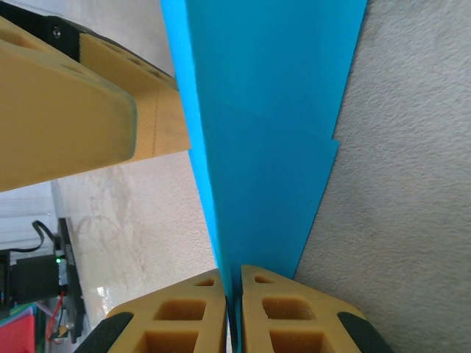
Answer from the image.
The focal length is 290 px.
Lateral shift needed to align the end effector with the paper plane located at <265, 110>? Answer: 0.6 centimetres right, roughly.
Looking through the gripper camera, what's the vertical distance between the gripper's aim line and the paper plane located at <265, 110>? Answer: 5.6 centimetres up relative to the gripper axis.
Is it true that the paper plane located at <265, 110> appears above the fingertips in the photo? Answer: Yes.
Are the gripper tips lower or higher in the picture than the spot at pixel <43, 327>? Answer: The gripper tips are higher in the picture.
